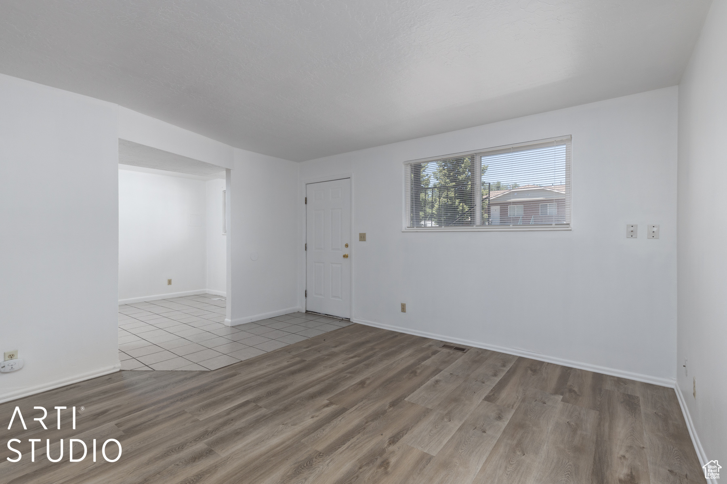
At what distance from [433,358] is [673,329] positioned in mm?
2025

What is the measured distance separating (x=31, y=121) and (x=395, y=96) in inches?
117

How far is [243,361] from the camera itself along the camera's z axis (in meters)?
3.38

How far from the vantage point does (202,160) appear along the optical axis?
164 inches

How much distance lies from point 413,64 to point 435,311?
278 centimetres

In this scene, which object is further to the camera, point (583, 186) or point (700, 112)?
point (583, 186)

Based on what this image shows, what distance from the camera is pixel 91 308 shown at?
118 inches

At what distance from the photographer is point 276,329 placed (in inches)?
178

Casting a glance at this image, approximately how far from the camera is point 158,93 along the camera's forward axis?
2.92 meters

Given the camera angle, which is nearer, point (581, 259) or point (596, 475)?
point (596, 475)

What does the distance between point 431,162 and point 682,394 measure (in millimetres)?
3107

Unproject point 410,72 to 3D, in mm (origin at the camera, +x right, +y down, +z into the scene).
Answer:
(362, -1293, 2557)

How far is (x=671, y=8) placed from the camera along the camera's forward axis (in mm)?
1821

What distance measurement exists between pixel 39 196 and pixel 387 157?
356cm

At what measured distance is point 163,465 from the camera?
1828 millimetres

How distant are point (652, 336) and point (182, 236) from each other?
766 cm

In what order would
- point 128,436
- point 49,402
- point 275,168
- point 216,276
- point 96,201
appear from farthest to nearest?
point 216,276 > point 275,168 > point 96,201 > point 49,402 > point 128,436

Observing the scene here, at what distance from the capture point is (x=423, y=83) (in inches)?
108

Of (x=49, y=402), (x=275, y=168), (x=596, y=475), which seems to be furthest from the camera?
(x=275, y=168)

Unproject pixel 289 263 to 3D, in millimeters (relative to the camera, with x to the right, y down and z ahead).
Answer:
(-1214, 349, 5520)

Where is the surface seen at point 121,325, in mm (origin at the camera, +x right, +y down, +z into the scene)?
(-3433, 1188, 4750)

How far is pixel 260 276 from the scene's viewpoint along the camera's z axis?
507 cm
